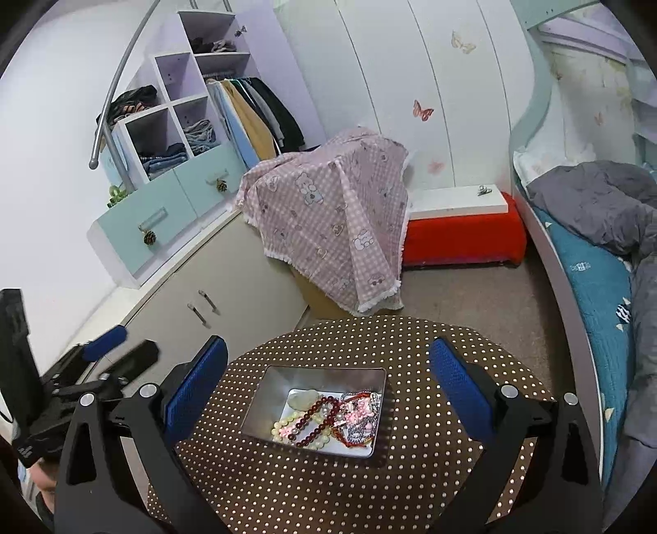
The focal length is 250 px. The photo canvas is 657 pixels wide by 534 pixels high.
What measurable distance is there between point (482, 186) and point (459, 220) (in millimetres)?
346

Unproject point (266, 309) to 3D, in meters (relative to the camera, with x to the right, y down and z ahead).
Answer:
(-0.279, 0.190, 1.133)

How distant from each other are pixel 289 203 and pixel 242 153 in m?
0.389

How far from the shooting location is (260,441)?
260 millimetres

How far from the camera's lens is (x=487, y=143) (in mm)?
1104

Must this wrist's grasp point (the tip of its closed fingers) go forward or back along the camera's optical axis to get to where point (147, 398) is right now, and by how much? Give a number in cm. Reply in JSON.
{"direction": "back", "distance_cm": 7.0}

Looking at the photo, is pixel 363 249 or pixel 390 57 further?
pixel 390 57

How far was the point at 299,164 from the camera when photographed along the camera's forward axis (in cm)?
97.2

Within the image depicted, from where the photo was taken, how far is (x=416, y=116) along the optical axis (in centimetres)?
118.0

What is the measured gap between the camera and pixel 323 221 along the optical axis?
3.165 ft

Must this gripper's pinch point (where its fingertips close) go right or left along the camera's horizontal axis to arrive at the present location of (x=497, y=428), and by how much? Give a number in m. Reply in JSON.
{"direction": "right", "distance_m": 0.048}

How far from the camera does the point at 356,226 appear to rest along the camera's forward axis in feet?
2.869

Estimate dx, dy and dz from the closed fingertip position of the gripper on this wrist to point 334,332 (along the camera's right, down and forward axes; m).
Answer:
(0.009, 0.062, 0.250)

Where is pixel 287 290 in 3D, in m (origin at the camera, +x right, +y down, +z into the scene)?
(-0.200, 0.113, 1.265)

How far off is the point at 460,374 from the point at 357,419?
0.716 ft

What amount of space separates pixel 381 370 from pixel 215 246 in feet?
2.748

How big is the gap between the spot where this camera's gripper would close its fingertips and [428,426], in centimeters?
19.4

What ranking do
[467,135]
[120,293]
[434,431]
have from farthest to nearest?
[467,135] > [120,293] > [434,431]

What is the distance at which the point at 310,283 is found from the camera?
124.6 centimetres

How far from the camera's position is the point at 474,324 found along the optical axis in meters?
1.022

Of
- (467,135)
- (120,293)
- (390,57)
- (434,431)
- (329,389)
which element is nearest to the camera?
(434,431)

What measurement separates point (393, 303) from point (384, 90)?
3.800 ft

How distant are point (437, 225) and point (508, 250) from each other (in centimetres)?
43.8

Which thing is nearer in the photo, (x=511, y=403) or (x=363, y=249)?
(x=511, y=403)

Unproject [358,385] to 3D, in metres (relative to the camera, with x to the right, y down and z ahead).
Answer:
(0.034, 0.131, 0.261)

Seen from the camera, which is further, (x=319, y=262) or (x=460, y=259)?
(x=460, y=259)

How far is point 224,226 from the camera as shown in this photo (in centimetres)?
93.5
